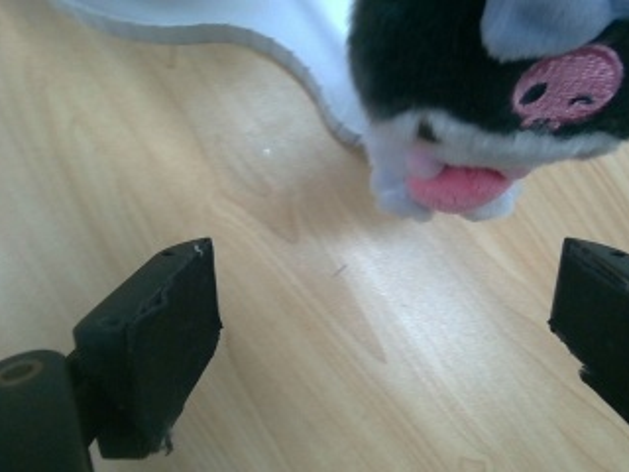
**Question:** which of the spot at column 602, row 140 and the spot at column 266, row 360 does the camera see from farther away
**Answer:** the spot at column 266, row 360

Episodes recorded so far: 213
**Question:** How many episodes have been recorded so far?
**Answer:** 213 episodes have been recorded so far.

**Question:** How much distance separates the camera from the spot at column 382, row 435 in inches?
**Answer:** 8.0 in

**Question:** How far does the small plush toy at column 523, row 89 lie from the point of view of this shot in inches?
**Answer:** 3.0 in

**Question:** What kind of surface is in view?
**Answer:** A light wood-grain surface

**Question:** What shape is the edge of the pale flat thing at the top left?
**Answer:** Its edge is wavy, with smooth curves.

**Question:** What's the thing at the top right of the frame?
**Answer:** It's a plush toy, partly cut off by the edge of the frame.

